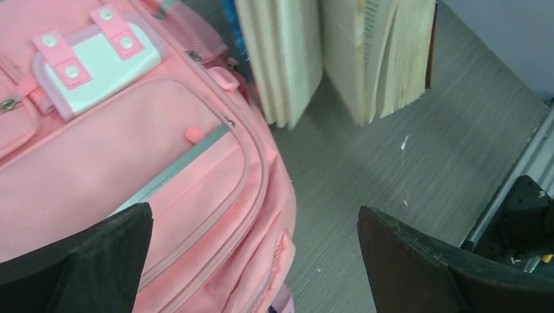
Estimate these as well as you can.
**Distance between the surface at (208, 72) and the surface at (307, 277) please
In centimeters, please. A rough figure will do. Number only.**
26

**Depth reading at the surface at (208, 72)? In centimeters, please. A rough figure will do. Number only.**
39

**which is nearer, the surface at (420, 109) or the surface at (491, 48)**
surface at (420, 109)

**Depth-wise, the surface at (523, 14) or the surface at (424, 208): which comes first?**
surface at (424, 208)

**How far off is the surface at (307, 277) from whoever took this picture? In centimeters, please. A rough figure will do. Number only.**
42

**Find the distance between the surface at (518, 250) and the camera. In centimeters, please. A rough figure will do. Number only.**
50

